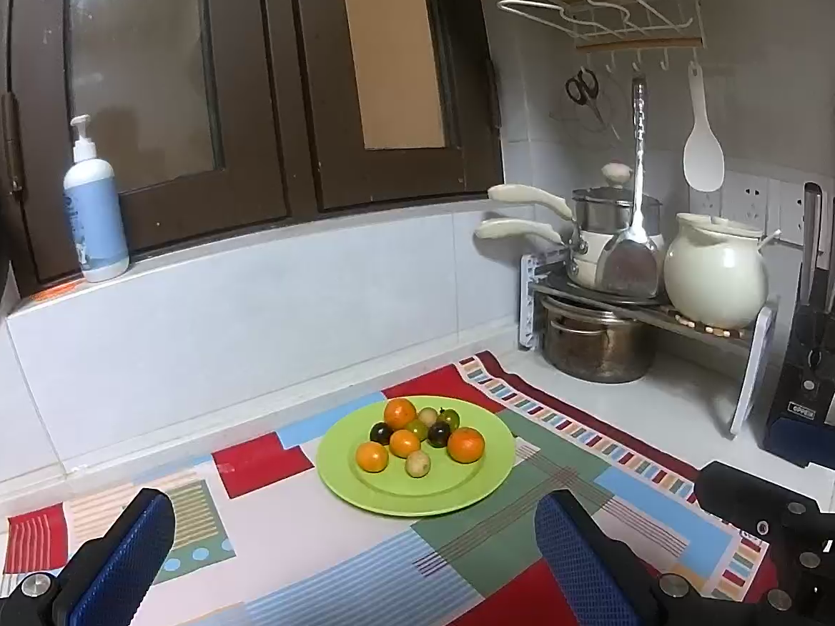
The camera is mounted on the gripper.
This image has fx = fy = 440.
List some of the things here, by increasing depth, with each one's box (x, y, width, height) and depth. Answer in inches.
- green plate: [316, 396, 199, 121], 16.9 in
- orange tomato: [447, 427, 38, 37], 17.7 in
- orange tomato: [355, 442, 33, 31], 18.1 in
- orange tomato: [390, 429, 30, 29], 18.7 in
- metal spatula: [596, 77, 64, 222], 19.7 in
- orange tomato: [383, 398, 34, 31], 20.4 in
- stainless steel pot: [541, 295, 115, 88], 22.2 in

